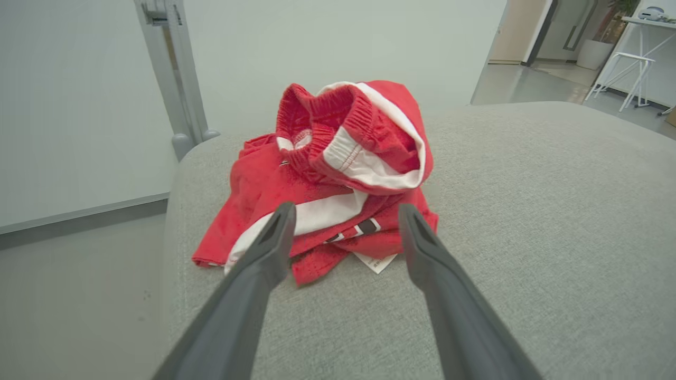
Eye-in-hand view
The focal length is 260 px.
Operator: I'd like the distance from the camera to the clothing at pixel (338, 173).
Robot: The range from the camera to the clothing at pixel (338, 173) is 172 mm.
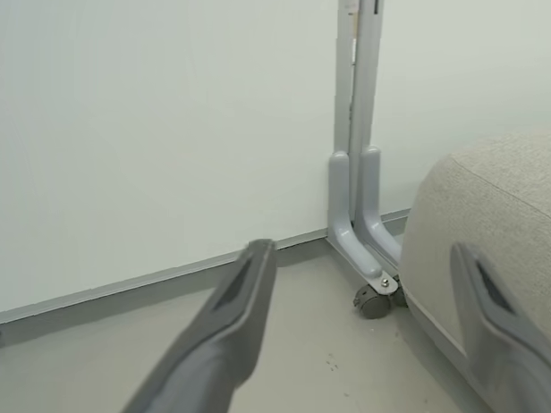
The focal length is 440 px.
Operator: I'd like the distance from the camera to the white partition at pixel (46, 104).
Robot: The range from the camera to the white partition at pixel (46, 104) is 597 mm.
